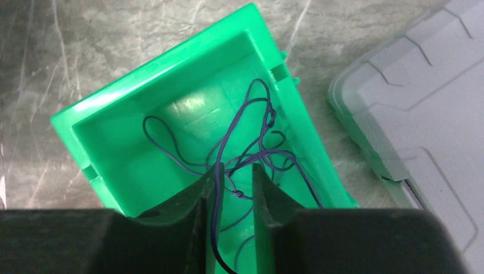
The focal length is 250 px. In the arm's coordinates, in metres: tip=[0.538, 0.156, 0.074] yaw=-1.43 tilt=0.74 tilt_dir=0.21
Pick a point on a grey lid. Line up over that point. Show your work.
Grey lid: at (407, 93)
Spot straight below the gripper: (244, 150)
Gap right in the picture ≈ 0.102 m
Gap up in the picture ≈ 0.044 m
Picture right, in the arm's axes = (cos(yaw), sin(yaw)) = (cos(-1.43), sin(-1.43)) = (0.140, -0.990)
Picture up, in the arm's axes = (-sin(yaw), cos(yaw)) = (0.990, 0.140)
Move = gap right · picture right + gap up · picture up = 0.102 · (0.140, -0.990) + 0.044 · (0.990, 0.140) = (0.058, -0.095) m
Target = tip + move = (0.538, 0.156) + (0.058, -0.095) = (0.596, 0.061) m
Length of the move = √(0.058² + (-0.095)²) = 0.111 m
Lined up already (within 0.02 m)? 0.111 ≥ 0.02, so no
